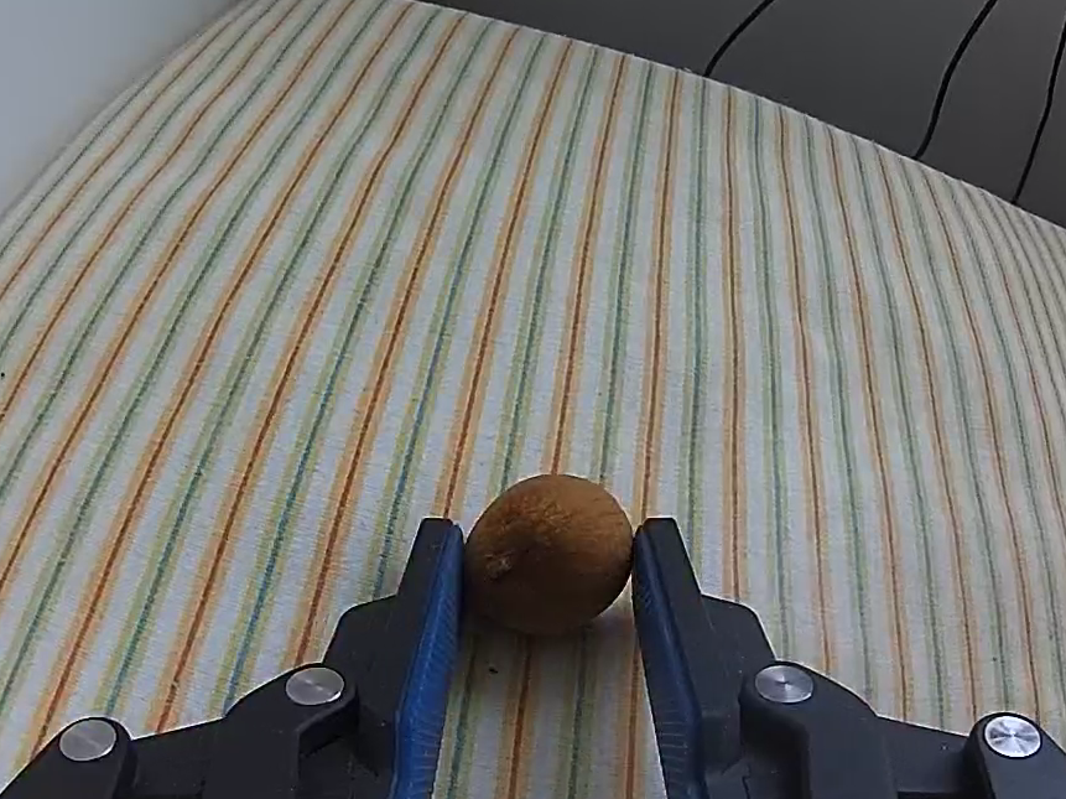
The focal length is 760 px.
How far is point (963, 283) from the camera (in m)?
0.205
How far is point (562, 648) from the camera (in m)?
0.120
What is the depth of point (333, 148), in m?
0.186
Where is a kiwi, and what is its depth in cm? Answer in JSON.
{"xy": [551, 553], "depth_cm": 11.1}
